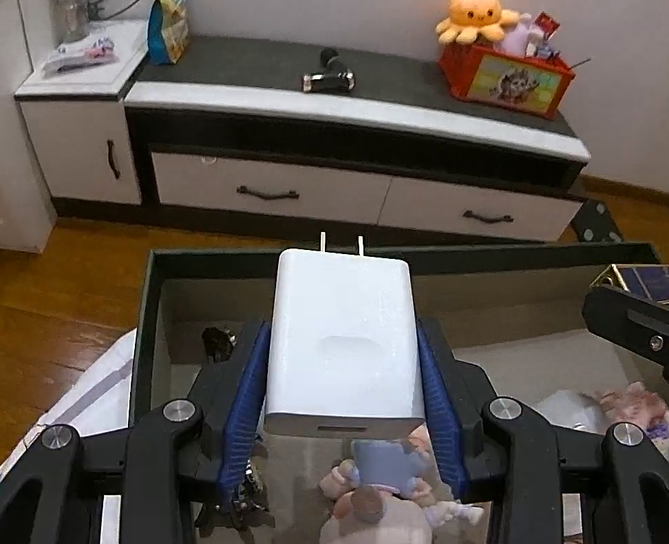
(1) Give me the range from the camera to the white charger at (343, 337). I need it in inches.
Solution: 4.2 in
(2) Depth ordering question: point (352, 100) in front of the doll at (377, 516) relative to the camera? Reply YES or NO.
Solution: NO
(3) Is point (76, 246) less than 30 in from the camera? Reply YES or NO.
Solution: NO
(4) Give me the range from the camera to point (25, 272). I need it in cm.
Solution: 94.7 cm
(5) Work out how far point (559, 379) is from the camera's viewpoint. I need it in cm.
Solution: 21.3 cm
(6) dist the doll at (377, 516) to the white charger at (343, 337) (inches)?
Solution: 2.8 in
